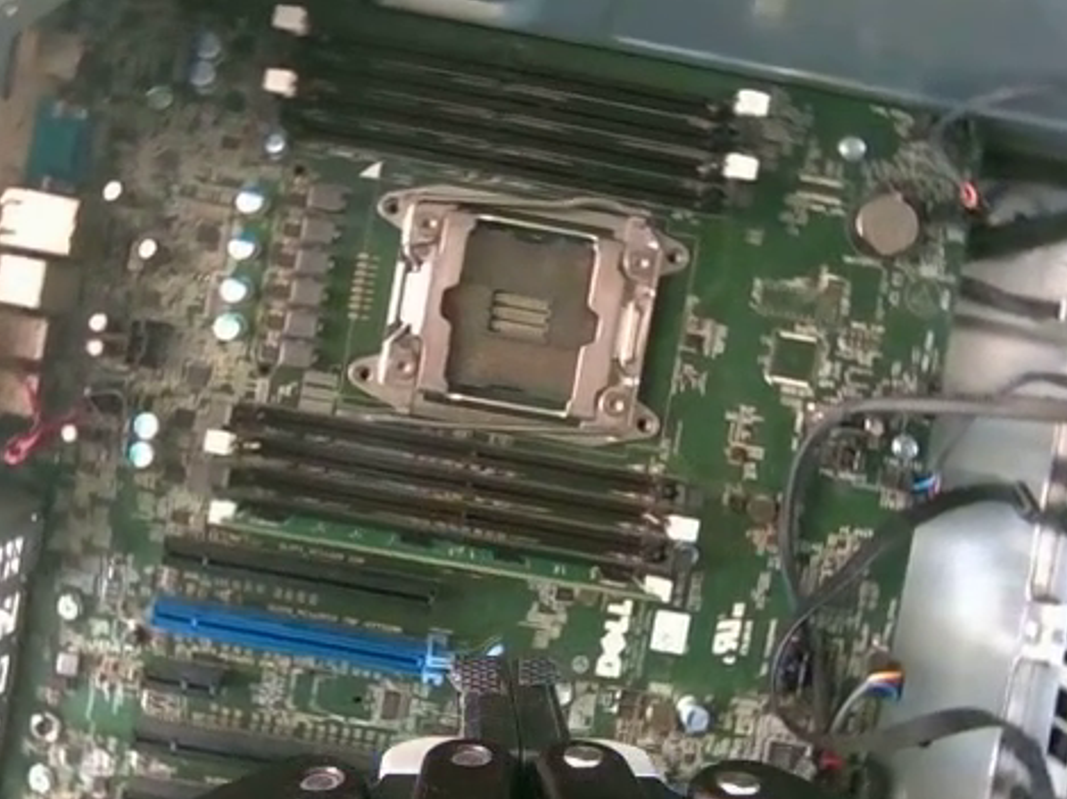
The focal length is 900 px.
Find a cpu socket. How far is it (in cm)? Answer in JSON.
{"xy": [522, 301], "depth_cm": 29.7}
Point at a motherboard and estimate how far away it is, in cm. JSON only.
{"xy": [456, 324], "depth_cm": 29.5}
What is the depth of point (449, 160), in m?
0.296
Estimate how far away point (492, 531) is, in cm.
29.7
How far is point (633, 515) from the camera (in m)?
0.293
